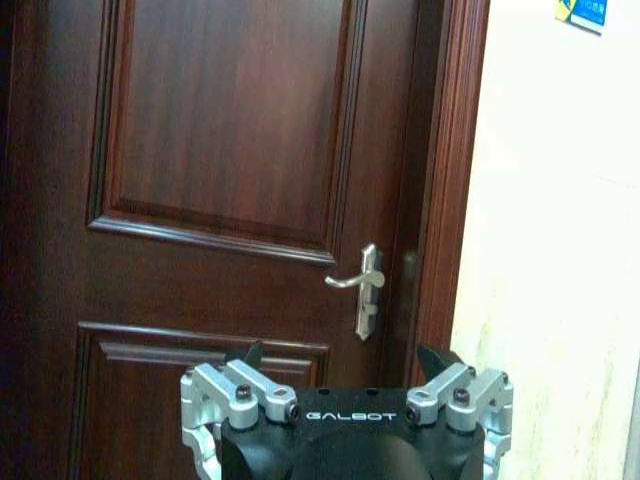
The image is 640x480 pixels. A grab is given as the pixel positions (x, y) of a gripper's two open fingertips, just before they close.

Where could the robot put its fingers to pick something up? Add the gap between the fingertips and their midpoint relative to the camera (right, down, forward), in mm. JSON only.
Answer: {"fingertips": [[350, 289], [351, 265]], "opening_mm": 35, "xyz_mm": [47, 50, 629]}

